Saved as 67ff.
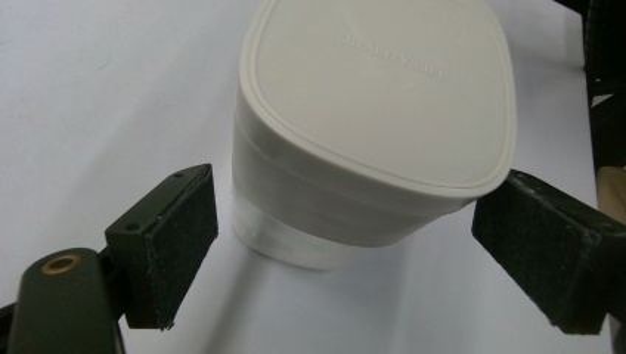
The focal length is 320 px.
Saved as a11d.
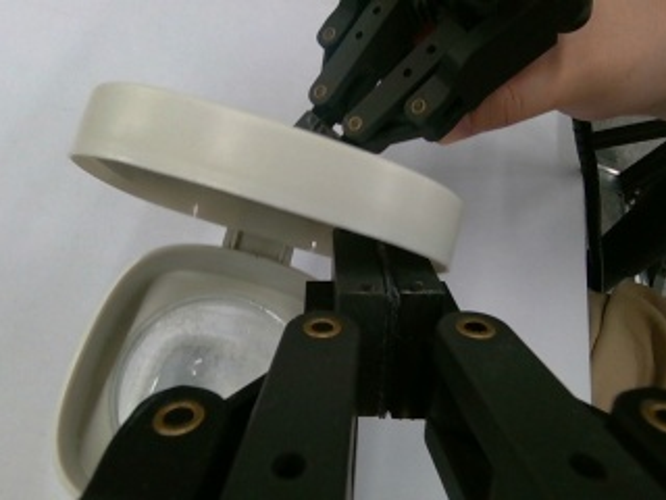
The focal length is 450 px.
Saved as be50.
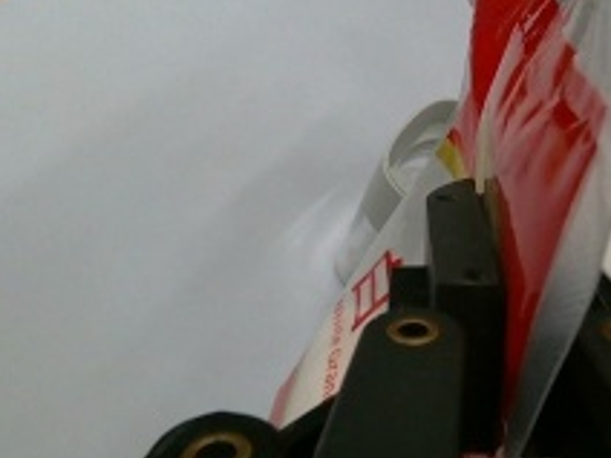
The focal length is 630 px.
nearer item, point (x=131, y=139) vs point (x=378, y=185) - point (x=378, y=185)
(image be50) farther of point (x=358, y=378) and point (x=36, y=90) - point (x=36, y=90)
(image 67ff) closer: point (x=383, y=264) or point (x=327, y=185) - point (x=327, y=185)
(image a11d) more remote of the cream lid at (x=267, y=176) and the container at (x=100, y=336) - the container
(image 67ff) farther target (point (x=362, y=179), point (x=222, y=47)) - point (x=222, y=47)
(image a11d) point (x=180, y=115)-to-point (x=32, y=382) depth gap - 12 centimeters
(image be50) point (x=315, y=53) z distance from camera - 45 centimeters
